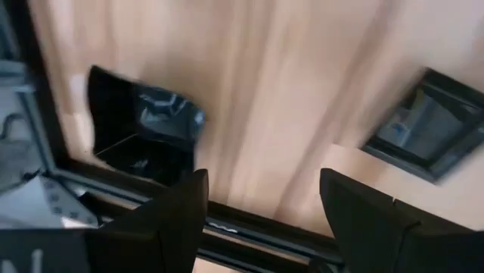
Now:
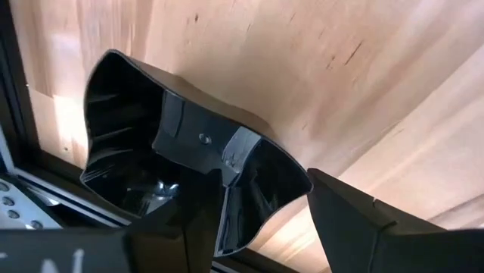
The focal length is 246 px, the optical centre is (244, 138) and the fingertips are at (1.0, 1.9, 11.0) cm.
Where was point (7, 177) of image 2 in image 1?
[51, 177]
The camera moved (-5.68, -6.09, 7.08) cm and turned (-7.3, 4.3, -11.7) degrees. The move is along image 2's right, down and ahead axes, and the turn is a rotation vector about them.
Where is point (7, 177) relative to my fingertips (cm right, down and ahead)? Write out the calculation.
In image 1: (51, 177)
Lens distortion: small
Corrected for the turn = (51, 177) rotated by (7.3, -4.3, 11.7) degrees = (19, 103)
Shift in y = 103 - 177 = -74 px
Pixels from centre = 103 - 138 = -35 px
Depth = (focal length · move down - pixels from centre · move ahead) / shift = (246 · (-6.09) - (-35) · 7.08) / (-74) = (-1498.14 - (-247.8)) / (-74) = -1250.34 / (-74) = 16.9 cm
Right of the camera ≈ -16.5 cm
Down from the camera ≈ 2.7 cm
Offset = (right, down, depth) - fingertips = (-16.5, 2.7, 16.9) - (1.0, 1.9, 11.0) = (-17.5, 0.8, 5.9) cm
If I closed now, would that point be between the fingertips? no
